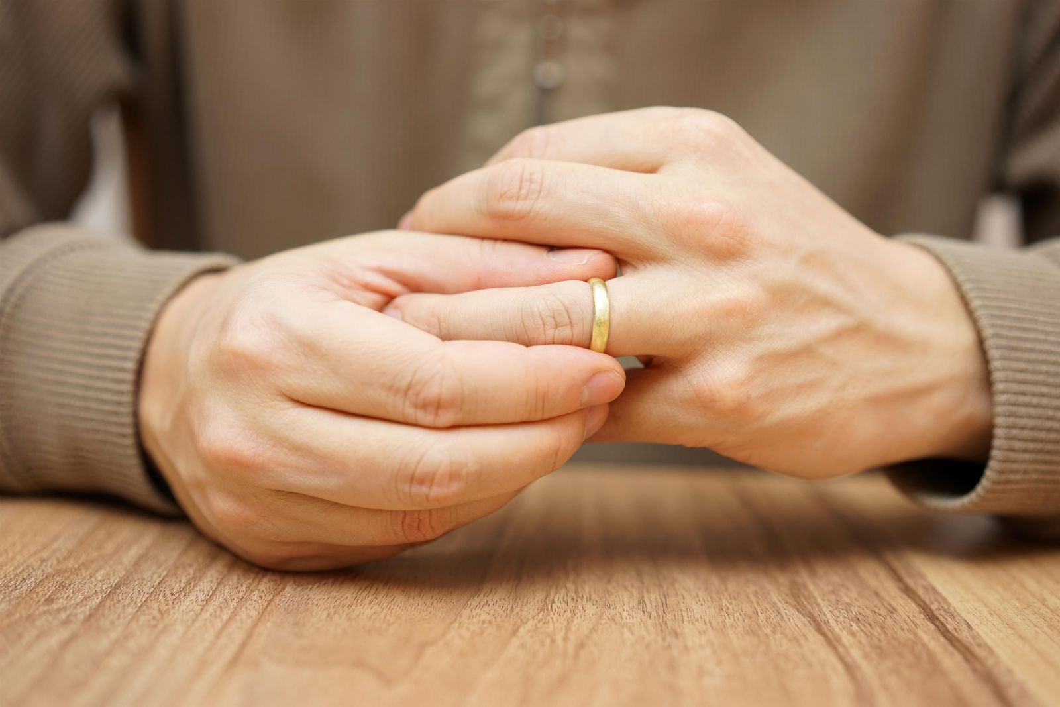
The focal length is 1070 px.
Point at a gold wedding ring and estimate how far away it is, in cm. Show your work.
Position in the image: (600, 315)
Endpoints: (599, 277), (600, 352)
Size in pixels = sqrt((600 - 599)^2 + (352 - 277)^2) = 75 px
True size ≈ 2.0 cm
Distance from the camera = focal length * true size / size in pixels = 1070 * 2.0 / 75 = 28.5 cm
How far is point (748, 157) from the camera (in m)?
0.315
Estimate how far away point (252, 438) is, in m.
0.278
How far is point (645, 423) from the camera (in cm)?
30.7
